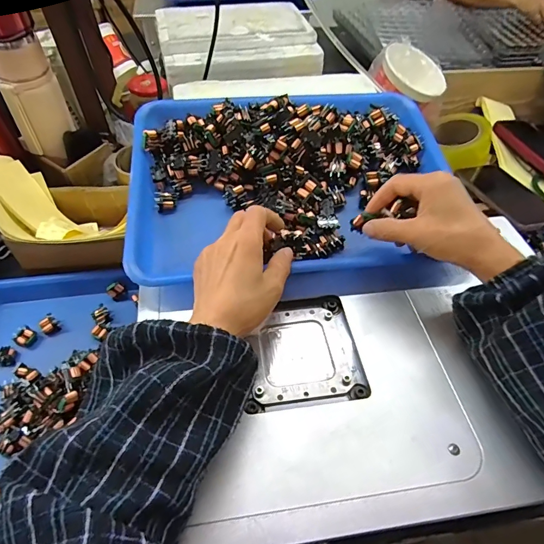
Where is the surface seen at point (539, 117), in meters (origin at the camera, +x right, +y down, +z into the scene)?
(0.533, -0.308, 0.782)

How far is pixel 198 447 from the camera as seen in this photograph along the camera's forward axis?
0.726ft

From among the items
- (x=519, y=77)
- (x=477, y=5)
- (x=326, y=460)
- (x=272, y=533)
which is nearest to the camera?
(x=272, y=533)

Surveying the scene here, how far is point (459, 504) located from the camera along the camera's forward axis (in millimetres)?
248

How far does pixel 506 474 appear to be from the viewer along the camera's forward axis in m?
0.26

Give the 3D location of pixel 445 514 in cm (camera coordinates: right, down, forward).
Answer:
(10.9, 15.2, 24.5)

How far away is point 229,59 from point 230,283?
0.54 meters

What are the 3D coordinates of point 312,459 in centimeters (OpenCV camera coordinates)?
(2.7, 12.6, 26.1)

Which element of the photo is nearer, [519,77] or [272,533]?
[272,533]

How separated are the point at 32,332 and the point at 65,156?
273mm

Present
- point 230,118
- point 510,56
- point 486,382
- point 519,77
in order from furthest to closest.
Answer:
point 510,56 → point 519,77 → point 230,118 → point 486,382

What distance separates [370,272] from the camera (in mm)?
356

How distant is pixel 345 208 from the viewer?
413 mm

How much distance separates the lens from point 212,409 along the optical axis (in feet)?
0.79

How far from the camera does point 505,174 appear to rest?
65.7 centimetres

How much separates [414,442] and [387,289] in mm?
134

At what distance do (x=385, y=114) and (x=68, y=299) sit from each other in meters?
0.44

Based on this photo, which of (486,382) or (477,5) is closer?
(486,382)

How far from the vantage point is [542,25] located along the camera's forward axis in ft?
3.40

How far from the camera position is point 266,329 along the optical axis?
1.084 ft

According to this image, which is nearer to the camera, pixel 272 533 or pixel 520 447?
pixel 272 533

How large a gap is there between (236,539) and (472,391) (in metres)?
0.20

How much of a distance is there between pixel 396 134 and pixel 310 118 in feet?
0.33
